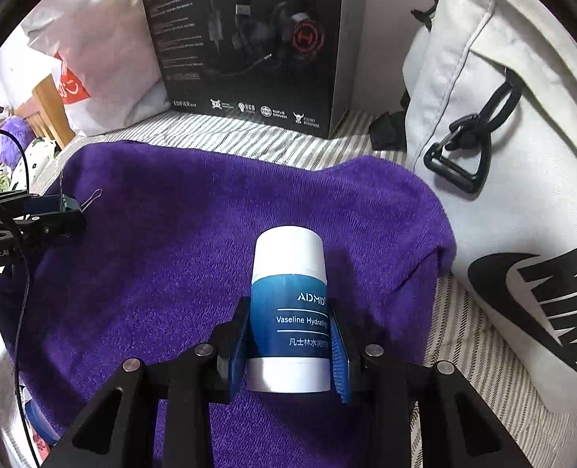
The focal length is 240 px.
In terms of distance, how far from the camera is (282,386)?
0.07m

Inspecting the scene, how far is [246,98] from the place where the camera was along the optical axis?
21.1 cm

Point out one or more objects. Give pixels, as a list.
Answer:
- clip (72, 204)
- white Nike bag (520, 171)

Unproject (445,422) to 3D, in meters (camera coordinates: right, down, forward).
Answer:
(0.043, 0.050, 0.039)

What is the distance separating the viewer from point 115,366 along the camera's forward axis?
0.338ft

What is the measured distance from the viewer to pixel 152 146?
0.16 meters

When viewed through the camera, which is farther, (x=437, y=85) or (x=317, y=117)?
(x=317, y=117)

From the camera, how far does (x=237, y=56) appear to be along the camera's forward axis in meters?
0.17

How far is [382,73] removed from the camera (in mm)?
202

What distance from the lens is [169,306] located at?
12.6 cm

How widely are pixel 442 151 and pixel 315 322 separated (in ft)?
0.32

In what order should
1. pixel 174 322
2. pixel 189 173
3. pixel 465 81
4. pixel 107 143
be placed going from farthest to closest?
pixel 107 143 > pixel 189 173 > pixel 174 322 > pixel 465 81

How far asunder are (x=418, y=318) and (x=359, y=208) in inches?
2.60

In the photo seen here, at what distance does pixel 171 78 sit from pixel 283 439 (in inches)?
13.40

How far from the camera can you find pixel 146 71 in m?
0.21

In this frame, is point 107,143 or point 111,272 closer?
point 111,272

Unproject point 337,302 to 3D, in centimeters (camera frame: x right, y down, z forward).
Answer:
(2.2, 3.1, 10.4)

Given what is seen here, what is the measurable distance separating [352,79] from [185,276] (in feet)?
0.79
